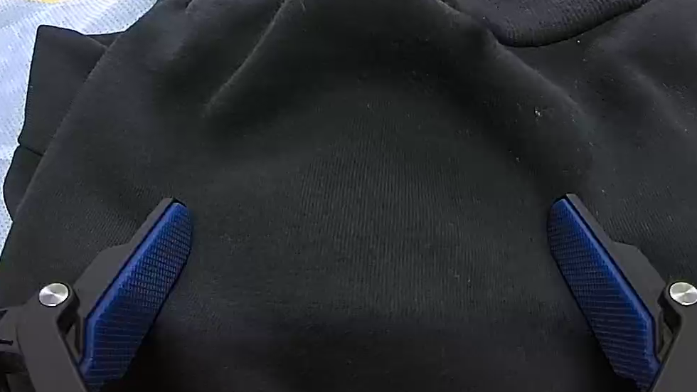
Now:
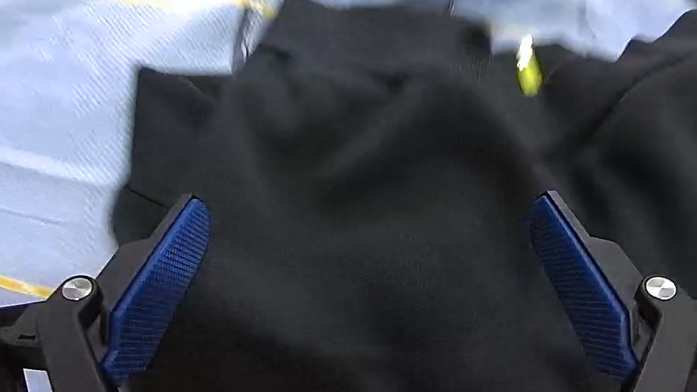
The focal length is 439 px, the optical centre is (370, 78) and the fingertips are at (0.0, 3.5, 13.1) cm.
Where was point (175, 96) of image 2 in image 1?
[73, 50]
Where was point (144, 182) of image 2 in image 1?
[33, 136]
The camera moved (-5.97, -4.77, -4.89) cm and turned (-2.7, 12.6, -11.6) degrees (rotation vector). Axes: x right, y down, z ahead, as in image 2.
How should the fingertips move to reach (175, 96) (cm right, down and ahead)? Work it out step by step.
Same point in image 1: (73, 50)
Lens distortion: too large to triangulate
Depth ≈ 16.9 cm
Right of the camera ≈ -8.1 cm
Down from the camera ≈ 0.7 cm
Offset = (right, down, depth) - fingertips = (-8.1, 0.7, 16.9) - (0.0, 3.5, 13.1) = (-8.1, -2.8, 3.8) cm
Is that point where the fingertips would close? no
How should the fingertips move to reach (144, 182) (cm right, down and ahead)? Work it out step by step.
Same point in image 1: (33, 136)
Lens distortion: too large to triangulate
Depth ≈ 14.5 cm
Right of the camera ≈ -8.4 cm
Down from the camera ≈ 3.9 cm
Offset = (right, down, depth) - fingertips = (-8.4, 3.9, 14.5) - (0.0, 3.5, 13.1) = (-8.4, 0.4, 1.4) cm
Is that point where the fingertips would close? no
